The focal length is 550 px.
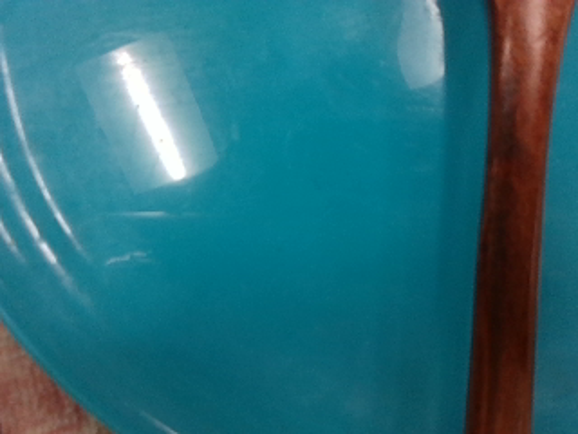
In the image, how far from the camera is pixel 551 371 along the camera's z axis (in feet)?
0.306

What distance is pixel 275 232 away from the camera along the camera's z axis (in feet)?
0.299

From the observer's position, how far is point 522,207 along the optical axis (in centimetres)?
7.6

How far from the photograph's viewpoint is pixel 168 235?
0.298 ft

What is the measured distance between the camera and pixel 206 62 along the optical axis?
0.090 m

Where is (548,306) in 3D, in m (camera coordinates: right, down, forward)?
(0.042, 0.015, 0.093)

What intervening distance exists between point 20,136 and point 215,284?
39 mm

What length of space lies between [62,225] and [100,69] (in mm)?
26

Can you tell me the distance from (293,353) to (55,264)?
41 mm

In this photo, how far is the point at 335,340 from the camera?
92 mm

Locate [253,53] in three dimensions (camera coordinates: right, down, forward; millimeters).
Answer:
(-7, -26, 90)

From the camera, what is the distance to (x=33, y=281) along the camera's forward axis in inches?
3.53

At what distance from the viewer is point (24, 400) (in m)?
0.094

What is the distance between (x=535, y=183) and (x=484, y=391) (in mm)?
30

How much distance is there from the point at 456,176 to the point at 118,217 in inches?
2.20

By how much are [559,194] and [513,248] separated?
0.021 meters

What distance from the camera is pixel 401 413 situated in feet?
0.303

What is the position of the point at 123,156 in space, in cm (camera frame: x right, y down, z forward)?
(-2.8, -1.0, 9.0)
